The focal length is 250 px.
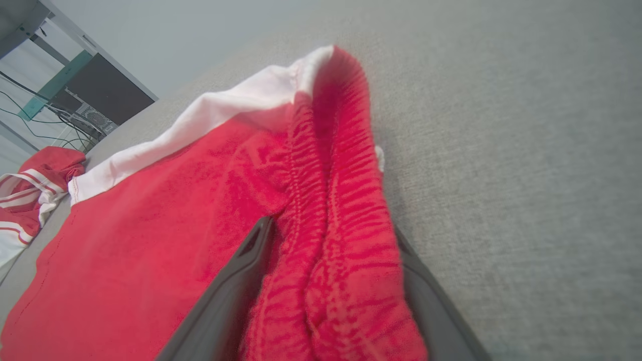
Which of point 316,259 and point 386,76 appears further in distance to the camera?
point 386,76

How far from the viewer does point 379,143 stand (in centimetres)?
11.4

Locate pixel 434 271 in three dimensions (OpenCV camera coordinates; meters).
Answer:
(0.037, 0.029, 0.079)

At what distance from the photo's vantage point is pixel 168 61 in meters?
0.653

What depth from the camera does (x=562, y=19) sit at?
0.352 feet

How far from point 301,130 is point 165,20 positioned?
0.686 meters

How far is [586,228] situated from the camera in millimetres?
67

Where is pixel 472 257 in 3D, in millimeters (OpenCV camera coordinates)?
(47, 24, 77)

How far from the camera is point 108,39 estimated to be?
0.605 metres

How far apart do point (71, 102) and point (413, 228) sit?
1.280m

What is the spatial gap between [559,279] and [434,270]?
32 mm

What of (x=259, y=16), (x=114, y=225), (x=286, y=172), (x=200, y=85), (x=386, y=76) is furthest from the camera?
(x=259, y=16)

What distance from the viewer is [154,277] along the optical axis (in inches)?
4.80

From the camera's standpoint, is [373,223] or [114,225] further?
[114,225]

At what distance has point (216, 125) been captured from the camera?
5.29 inches

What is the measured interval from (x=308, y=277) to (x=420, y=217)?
0.045 metres

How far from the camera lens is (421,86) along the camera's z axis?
12.2cm

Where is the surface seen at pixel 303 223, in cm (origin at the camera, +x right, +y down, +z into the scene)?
(-0.6, 1.6, 8.8)

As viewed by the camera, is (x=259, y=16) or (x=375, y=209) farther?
(x=259, y=16)

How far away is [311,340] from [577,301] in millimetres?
71

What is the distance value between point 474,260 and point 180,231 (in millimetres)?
132

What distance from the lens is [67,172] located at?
1.028 ft

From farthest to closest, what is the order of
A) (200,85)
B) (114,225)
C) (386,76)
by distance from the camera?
(200,85) → (114,225) → (386,76)
